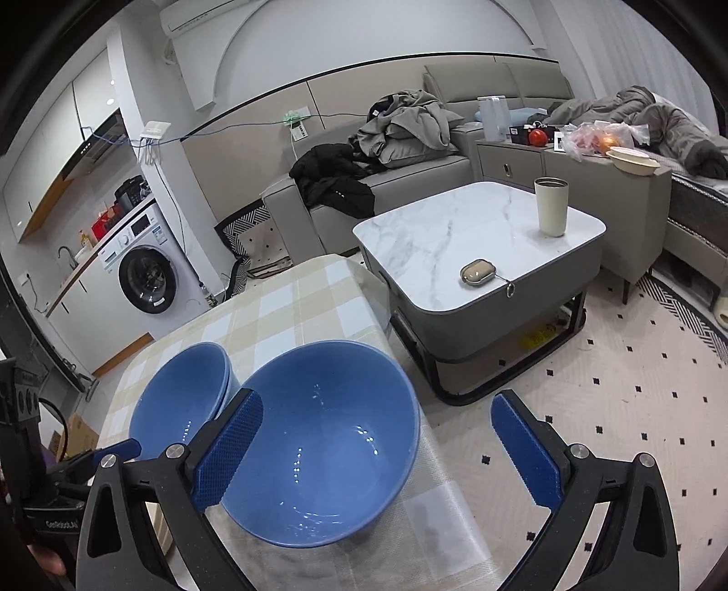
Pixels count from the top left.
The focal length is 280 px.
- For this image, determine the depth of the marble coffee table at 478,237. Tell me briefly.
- Maybe 696 mm.
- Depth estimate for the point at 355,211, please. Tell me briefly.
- About 1490 mm from the camera.
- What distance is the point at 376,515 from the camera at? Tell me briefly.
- 129 mm.
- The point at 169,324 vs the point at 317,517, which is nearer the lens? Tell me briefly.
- That's the point at 317,517.
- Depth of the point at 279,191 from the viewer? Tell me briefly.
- The depth is 1333 mm.
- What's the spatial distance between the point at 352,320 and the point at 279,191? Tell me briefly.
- I'd say 1228 mm.
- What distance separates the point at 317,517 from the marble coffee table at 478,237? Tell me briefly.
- 710 mm
